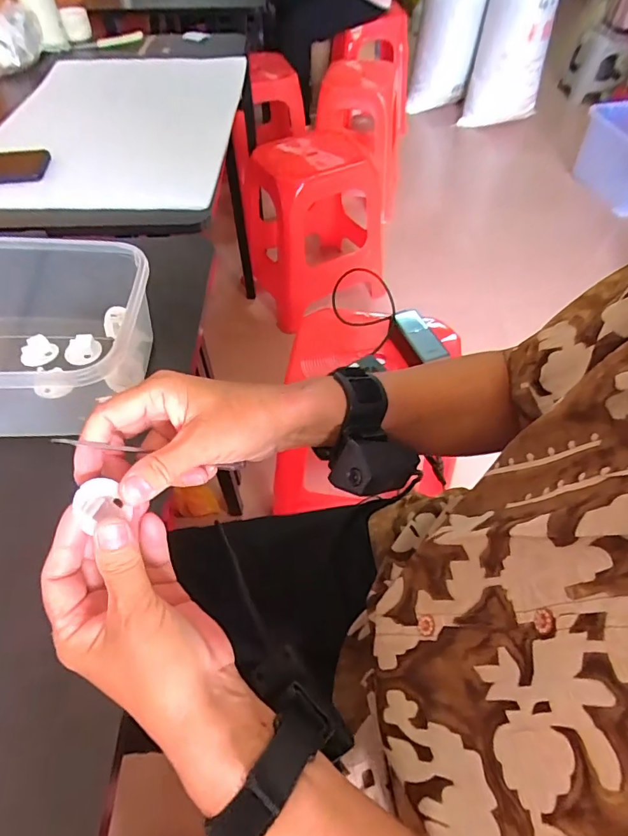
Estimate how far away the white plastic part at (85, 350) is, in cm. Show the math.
Opposite edges: (64, 351), (102, 351)
True size ≈ 3.6 cm
Size in the image = 102 − 64 = 38 px
Focal length ≈ 460 px
Depth = focal length × true size ÷ size in the image = 460 × 3.6 ÷ 38 = 43.6 cm
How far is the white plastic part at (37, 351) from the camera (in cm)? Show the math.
Opposite edges: (20, 351), (59, 351)
True size ≈ 3.6 cm
Size in the image = 59 − 20 = 39 px
Depth = focal length × true size ÷ size in the image = 460 × 3.6 ÷ 39 = 42.5 cm
